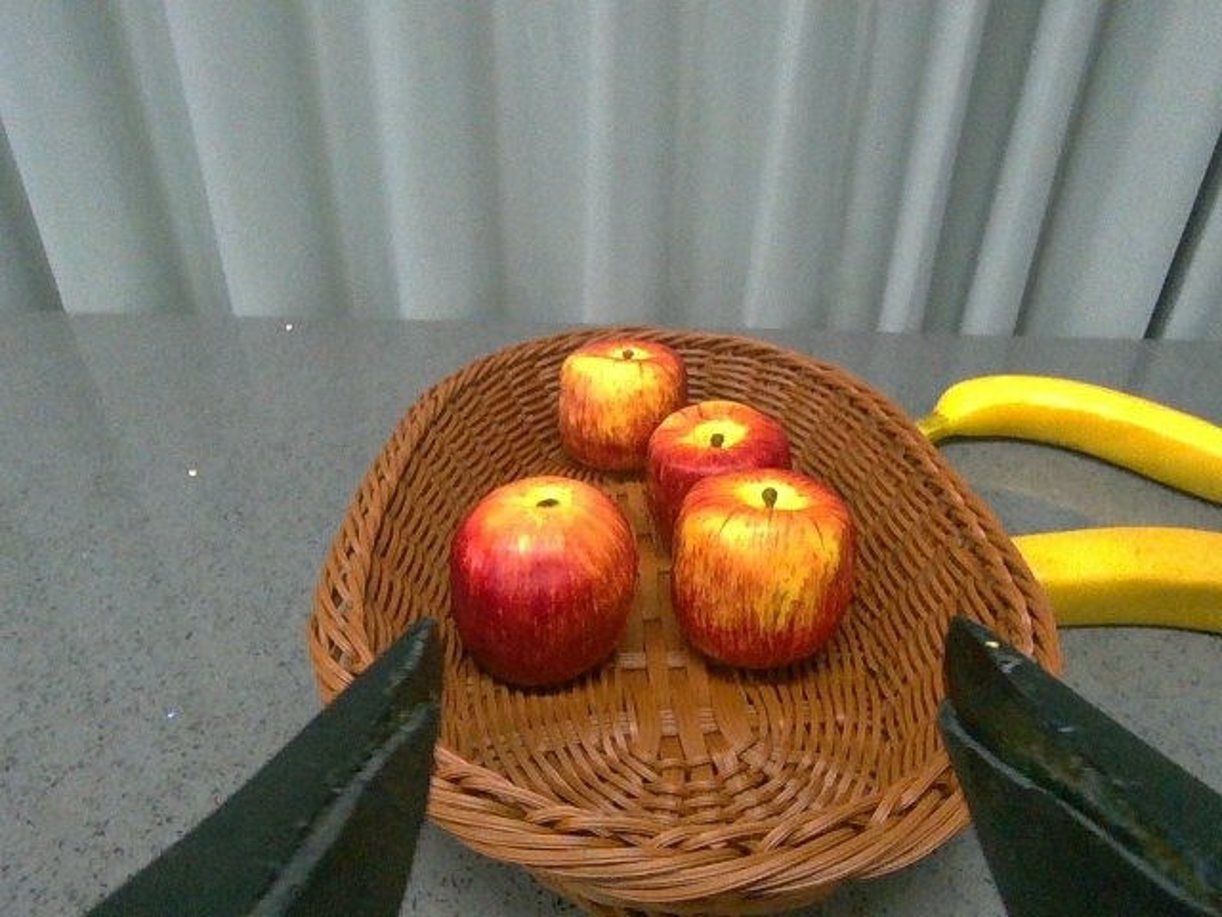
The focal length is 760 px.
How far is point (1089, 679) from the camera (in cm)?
31.0
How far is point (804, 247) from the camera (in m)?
0.661
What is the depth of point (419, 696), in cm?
8.9
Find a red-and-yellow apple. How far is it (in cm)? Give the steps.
Location: (545, 549)
Edge pixels: (544, 476), (544, 684)
Span in pixels = 684 - 476 = 208 px
Actual span ~ 7.5 cm
Depth = focal length * actual span / span in pixels = 760 * 7.5 / 208 = 27.4 cm
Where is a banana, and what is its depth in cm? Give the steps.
Location: (1156, 577)
Edge pixels: (1116, 528), (1116, 623)
Span in pixels = 623 - 528 = 95 px
Actual span ~ 4.2 cm
Depth = focal length * actual span / span in pixels = 760 * 4.2 / 95 = 33.6 cm
